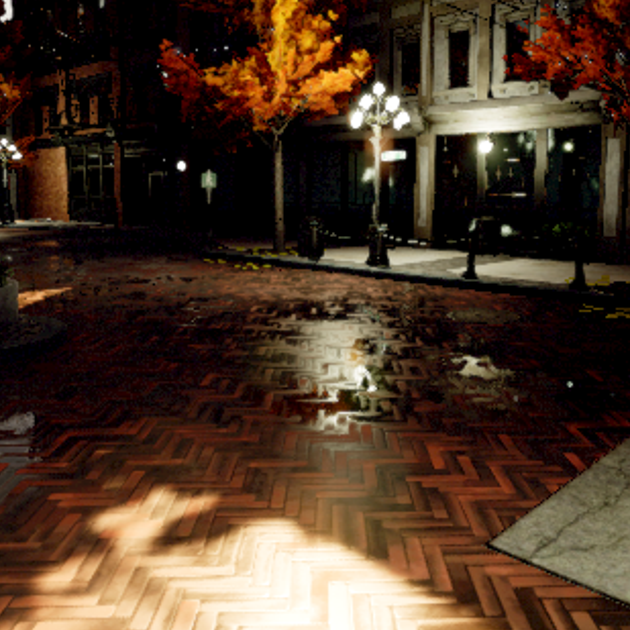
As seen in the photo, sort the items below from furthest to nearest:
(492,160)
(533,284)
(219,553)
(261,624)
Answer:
(492,160), (533,284), (219,553), (261,624)

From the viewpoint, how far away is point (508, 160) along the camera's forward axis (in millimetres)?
15107

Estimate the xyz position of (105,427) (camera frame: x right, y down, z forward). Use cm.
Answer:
(-147, 77, 485)

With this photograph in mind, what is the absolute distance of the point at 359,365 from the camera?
6.35 metres

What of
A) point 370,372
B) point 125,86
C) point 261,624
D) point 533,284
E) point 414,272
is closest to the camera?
point 261,624

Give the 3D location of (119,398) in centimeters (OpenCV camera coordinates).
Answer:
(-155, 65, 548)

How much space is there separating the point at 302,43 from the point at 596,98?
20.7 feet

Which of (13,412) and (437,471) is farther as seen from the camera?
(13,412)

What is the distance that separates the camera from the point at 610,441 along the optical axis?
436 cm

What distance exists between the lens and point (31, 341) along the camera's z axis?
6.85 metres

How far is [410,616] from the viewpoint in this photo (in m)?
2.67

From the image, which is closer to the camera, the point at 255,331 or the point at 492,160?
the point at 255,331

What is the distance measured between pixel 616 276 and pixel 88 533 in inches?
424

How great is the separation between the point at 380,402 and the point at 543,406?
1.29 meters

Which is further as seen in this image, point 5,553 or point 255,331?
point 255,331

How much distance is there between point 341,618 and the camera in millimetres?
2679

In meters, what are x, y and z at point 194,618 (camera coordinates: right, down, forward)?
(-0.46, 1.18, 2.72)

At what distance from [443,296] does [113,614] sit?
8.29 meters

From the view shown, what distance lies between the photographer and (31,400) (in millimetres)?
5474

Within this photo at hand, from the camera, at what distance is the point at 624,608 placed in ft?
8.73

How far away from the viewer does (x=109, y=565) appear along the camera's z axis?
3111 mm

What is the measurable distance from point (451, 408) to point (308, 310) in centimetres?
439

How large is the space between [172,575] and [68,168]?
30947mm
